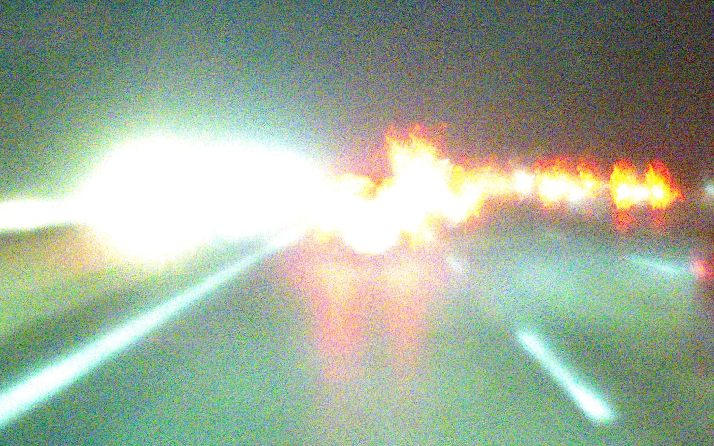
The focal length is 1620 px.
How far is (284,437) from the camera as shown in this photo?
9.95 m

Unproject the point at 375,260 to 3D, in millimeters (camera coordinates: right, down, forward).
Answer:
(327, 655, 28713)

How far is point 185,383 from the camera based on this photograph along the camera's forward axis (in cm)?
1262

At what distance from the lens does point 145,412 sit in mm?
10875

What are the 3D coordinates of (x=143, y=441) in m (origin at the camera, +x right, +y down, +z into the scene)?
(-1.25, 1.27, 9.52)

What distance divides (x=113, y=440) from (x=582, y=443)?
2817 millimetres

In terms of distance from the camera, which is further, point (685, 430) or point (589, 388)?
point (589, 388)

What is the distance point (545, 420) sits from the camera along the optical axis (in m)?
10.5

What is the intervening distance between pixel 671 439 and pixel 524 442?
0.89 m

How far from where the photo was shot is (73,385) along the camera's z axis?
12.3 metres

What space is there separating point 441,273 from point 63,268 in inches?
424

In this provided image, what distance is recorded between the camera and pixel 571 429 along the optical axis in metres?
10.4

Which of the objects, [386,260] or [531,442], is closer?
[531,442]

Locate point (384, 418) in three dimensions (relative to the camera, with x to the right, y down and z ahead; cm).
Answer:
(18, 127, 1063)

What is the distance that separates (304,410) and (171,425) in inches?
46.6

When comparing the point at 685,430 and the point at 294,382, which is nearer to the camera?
the point at 685,430

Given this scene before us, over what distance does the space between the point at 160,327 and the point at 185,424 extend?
6.98 metres

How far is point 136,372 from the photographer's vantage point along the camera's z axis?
1291cm

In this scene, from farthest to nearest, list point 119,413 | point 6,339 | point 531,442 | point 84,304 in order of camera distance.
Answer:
point 84,304 > point 6,339 > point 119,413 > point 531,442

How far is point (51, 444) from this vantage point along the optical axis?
957 centimetres

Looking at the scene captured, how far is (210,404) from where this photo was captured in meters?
11.3

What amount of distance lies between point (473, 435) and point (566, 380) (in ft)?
10.6

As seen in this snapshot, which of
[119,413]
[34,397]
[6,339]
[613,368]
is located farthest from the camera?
[6,339]
